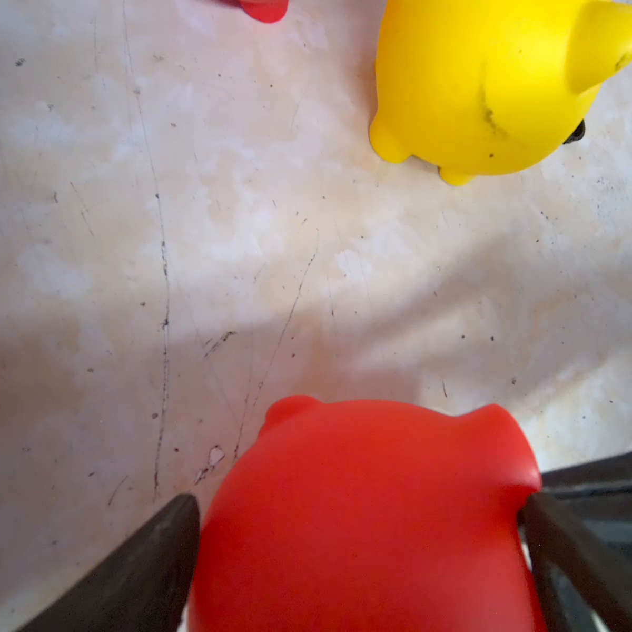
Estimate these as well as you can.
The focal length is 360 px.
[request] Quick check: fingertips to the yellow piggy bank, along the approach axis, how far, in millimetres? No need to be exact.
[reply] Counting only the direction the gripper points, the yellow piggy bank is ahead of the jaw tips by 113 millimeters.
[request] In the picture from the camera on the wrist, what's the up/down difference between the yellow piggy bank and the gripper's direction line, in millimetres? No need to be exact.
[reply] In the gripper frame, the vertical correction needed to align with the yellow piggy bank is 105 millimeters up.
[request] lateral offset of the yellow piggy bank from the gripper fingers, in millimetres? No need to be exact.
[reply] Relative to the jaws, the side-to-side position of the yellow piggy bank is 56 millimeters right.
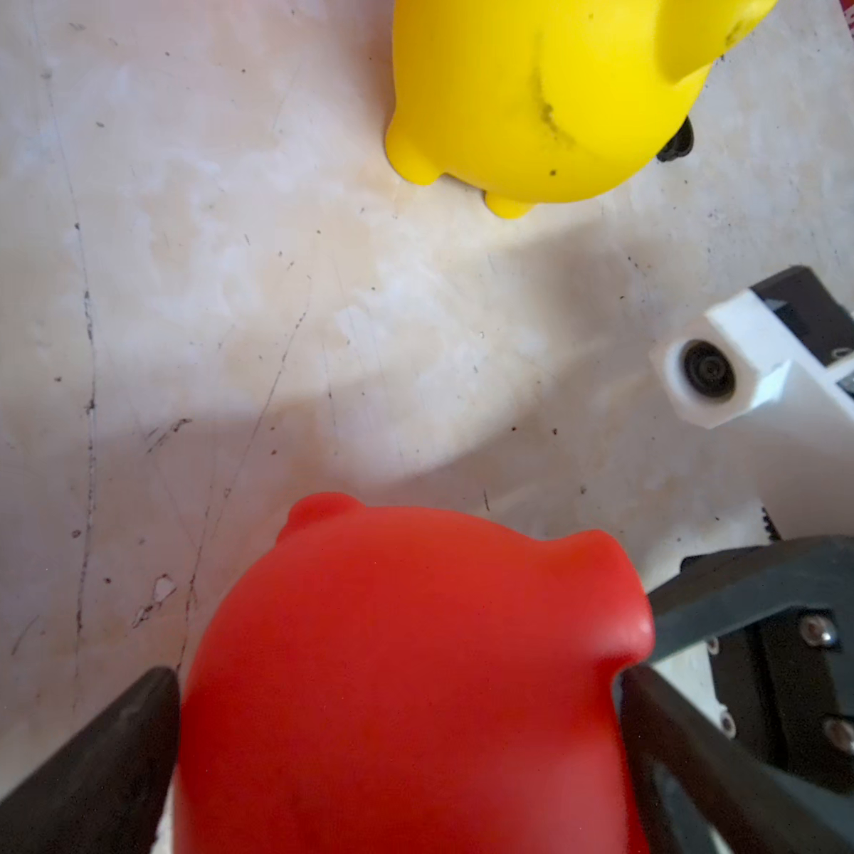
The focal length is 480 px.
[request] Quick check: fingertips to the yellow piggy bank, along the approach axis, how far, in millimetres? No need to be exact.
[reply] Counting only the direction the gripper points, the yellow piggy bank is ahead of the jaw tips by 112 millimeters.
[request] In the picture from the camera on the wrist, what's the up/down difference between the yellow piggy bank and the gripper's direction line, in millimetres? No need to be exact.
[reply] In the gripper frame, the vertical correction needed to align with the yellow piggy bank is 106 millimeters up.
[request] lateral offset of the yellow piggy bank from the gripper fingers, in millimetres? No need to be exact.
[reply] Relative to the jaws, the side-to-side position of the yellow piggy bank is 47 millimeters right.
